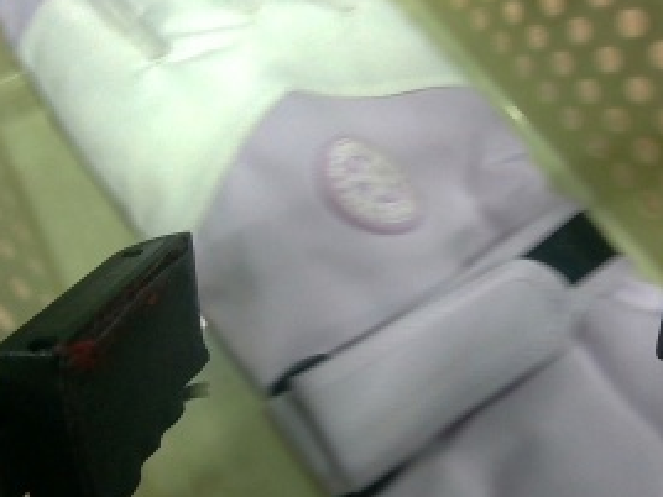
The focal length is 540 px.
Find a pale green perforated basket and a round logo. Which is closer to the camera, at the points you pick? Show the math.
Pale green perforated basket: at (612, 70), depth ≈ 18.5 cm
Round logo: at (372, 194), depth ≈ 13.5 cm
Compare the depths: 13.5 < 18.5
Closer: round logo
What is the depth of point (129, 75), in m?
0.142
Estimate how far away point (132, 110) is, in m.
0.139
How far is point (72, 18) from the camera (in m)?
0.153
